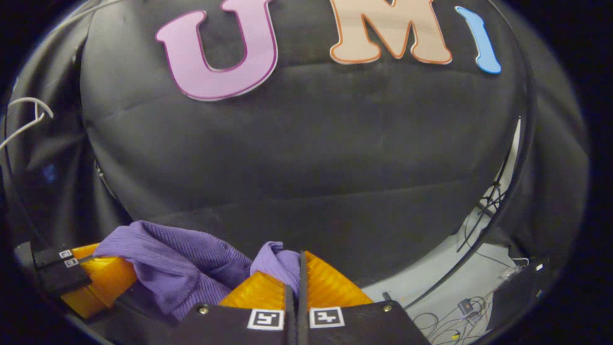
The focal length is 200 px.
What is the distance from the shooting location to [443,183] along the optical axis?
0.502 m

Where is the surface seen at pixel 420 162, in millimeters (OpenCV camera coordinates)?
(303, -30, 464)

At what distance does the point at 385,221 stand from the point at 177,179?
0.605 metres

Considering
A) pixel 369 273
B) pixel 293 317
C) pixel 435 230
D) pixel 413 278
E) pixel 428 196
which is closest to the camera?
pixel 293 317

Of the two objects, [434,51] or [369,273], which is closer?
[434,51]

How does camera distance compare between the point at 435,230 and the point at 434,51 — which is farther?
the point at 435,230

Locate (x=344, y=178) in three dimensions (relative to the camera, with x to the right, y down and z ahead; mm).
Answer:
(92, 15, 474)

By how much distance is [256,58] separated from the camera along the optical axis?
0.336 m

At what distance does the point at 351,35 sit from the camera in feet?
0.987

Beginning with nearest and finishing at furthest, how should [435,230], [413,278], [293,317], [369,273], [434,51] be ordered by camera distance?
[293,317] → [434,51] → [435,230] → [369,273] → [413,278]

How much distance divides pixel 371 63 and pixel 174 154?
51.0 cm

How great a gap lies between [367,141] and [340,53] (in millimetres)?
229

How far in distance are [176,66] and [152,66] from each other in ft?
0.240

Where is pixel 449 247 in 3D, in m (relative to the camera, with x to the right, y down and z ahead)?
(0.928, 0.531, 0.932)

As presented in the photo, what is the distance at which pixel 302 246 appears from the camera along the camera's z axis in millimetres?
574

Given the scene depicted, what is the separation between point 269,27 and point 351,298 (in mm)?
475

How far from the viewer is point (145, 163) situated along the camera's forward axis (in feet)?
1.214

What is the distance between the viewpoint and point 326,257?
61.7 centimetres

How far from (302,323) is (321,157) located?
0.405m

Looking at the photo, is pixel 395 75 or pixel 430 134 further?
pixel 430 134

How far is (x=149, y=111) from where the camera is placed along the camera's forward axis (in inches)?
13.10

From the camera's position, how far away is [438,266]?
857mm

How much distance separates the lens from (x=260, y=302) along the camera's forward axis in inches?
2.95
